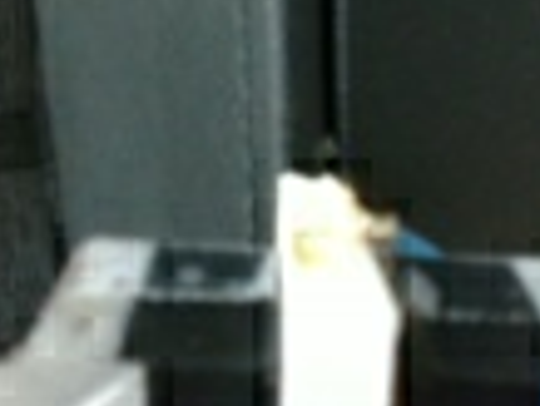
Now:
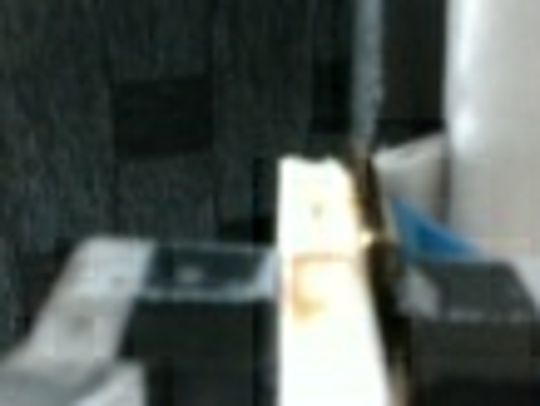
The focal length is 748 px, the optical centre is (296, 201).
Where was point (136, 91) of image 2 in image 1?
out of view
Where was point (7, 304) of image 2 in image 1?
out of view
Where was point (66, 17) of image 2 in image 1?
out of view
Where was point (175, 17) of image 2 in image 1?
out of view
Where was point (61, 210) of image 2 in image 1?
out of view
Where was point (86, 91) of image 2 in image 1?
out of view
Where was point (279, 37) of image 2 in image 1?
out of view
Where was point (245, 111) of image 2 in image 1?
out of view
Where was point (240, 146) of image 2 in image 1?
out of view
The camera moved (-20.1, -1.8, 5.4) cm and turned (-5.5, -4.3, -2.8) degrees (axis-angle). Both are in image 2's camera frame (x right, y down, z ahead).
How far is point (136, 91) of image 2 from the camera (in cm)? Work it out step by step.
Match in image 1: out of view, so can't triangulate
Depth by eye: about 25.5 cm
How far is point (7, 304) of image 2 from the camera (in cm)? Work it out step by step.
Match in image 1: out of view, so can't triangulate
Depth by eye: about 27.9 cm
